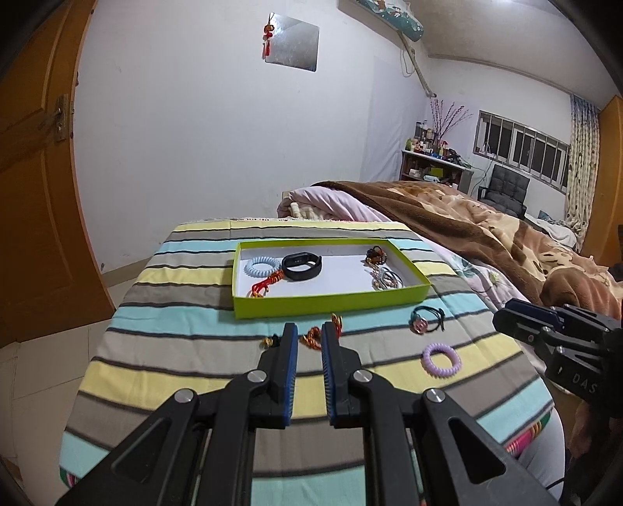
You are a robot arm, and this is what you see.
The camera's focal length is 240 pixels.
**Question:** Could you work out the distance between the point at x=393, y=406 and the point at x=117, y=259 (mm)?
**Answer:** 1480 mm

**Question:** Find the depth of the point at x=284, y=228. I need it in mm.
**Answer:** 524 mm

**Question:** Camera-to-point at x=117, y=259 range (mm)?
**Answer:** 1043 mm

